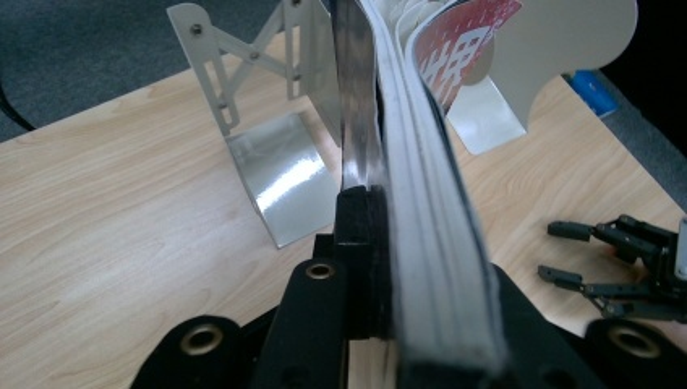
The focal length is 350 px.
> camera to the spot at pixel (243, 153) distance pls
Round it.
The depth is 38 cm.
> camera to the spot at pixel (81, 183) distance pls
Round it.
The depth is 35 cm.
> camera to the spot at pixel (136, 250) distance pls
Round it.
The depth is 33 cm.
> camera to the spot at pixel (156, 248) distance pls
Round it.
The depth is 34 cm.
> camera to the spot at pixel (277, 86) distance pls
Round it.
The depth is 41 cm.
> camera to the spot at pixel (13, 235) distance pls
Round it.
The depth is 33 cm.
